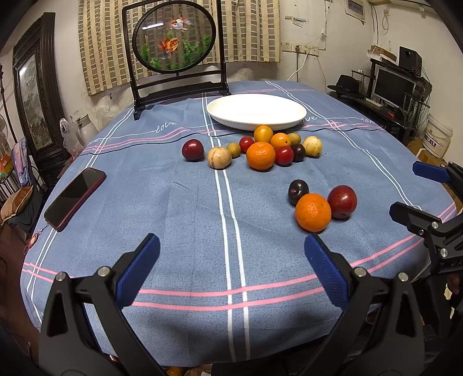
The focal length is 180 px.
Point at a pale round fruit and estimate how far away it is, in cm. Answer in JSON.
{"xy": [219, 158], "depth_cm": 27.5}
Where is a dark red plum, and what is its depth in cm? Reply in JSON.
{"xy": [192, 149], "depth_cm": 29.0}
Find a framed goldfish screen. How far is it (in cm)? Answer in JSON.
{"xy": [174, 55], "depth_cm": 49.0}
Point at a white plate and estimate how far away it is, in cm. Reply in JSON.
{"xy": [256, 111], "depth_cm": 46.4}
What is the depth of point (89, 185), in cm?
26.3
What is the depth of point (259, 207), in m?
0.221
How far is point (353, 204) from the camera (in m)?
0.174
